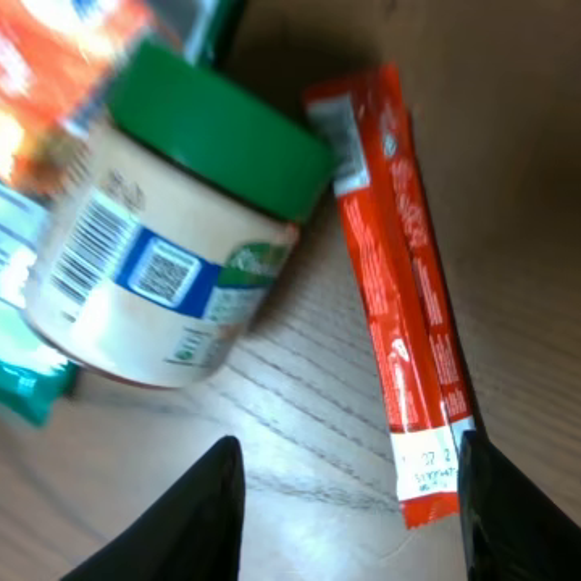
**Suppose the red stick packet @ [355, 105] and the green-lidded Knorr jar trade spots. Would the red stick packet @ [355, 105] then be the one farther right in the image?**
No

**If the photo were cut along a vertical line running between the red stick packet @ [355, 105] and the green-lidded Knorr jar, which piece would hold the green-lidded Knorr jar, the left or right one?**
Left

